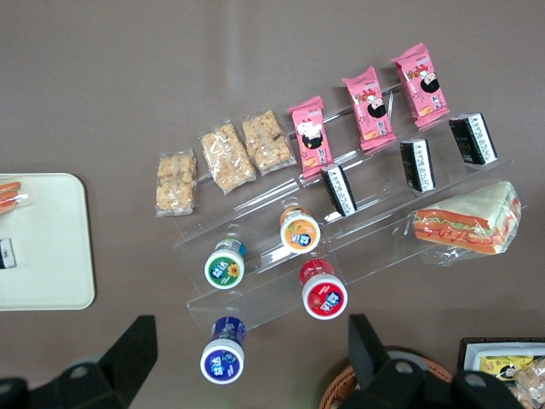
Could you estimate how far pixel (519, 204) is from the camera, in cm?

44.4 centimetres.

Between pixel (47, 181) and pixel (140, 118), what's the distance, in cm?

21.2 centimetres.

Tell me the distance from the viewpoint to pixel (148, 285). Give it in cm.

64.0 centimetres.

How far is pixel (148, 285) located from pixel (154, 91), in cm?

36.5 centimetres.

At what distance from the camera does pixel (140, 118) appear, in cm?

59.1 centimetres.

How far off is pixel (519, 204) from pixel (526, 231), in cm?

24.5 centimetres.

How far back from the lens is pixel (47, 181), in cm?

60.4 centimetres.

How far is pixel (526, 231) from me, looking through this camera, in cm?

62.8 centimetres.

